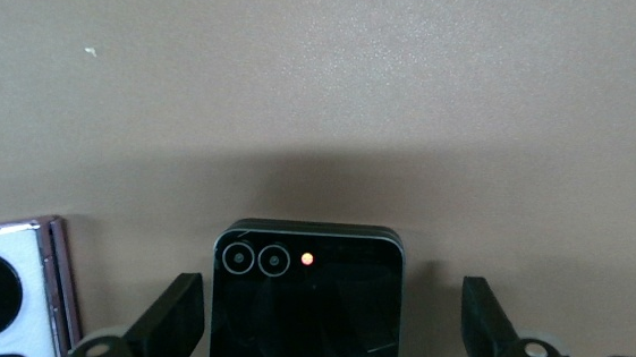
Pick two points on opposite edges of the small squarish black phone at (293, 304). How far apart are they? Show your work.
Actual size: about 7.0 cm
Opposite edges: (212, 301), (400, 310)
Apparent size = sqrt((400 - 212)^2 + (310 - 301)^2) = 188 px
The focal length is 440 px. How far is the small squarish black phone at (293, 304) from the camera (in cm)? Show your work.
Depth = focal length * actual size / apparent size = 440 * 7.0 / 188 = 16.4 cm
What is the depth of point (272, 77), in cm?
17.6
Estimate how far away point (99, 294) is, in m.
0.179
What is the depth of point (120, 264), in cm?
17.8
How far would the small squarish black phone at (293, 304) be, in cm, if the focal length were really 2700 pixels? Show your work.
Depth = focal length * actual size / apparent size = 2700 * 7.0 / 188 = 100.5 cm
